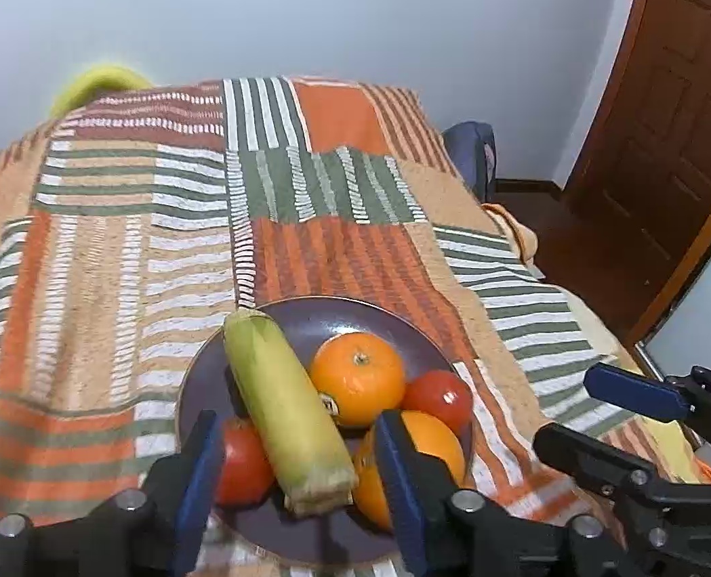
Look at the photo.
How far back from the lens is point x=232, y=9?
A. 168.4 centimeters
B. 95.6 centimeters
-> B. 95.6 centimeters
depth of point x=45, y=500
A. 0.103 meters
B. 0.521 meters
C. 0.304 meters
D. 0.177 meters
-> D. 0.177 meters
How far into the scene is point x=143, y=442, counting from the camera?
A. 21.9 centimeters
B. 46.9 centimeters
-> A. 21.9 centimeters
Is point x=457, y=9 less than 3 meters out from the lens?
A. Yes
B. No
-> A. Yes
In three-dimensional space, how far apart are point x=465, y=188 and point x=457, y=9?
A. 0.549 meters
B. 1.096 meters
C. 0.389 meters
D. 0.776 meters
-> B. 1.096 meters
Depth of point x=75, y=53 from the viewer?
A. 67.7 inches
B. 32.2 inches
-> B. 32.2 inches
